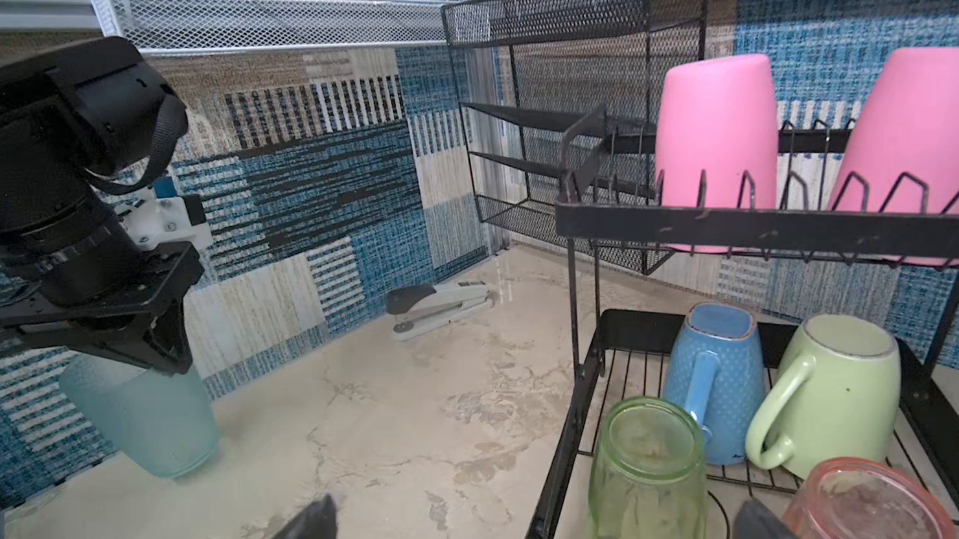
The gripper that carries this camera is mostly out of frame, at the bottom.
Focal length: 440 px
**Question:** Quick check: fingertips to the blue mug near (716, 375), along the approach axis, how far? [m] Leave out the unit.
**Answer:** 0.202

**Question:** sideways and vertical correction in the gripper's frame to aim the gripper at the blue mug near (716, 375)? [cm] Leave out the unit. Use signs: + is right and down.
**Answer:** [13.4, 11.4]

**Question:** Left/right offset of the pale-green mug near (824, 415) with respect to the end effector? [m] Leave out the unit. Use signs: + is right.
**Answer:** 0.206

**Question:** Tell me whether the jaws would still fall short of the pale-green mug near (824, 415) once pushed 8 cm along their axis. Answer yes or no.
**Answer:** yes

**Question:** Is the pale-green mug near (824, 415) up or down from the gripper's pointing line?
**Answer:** down

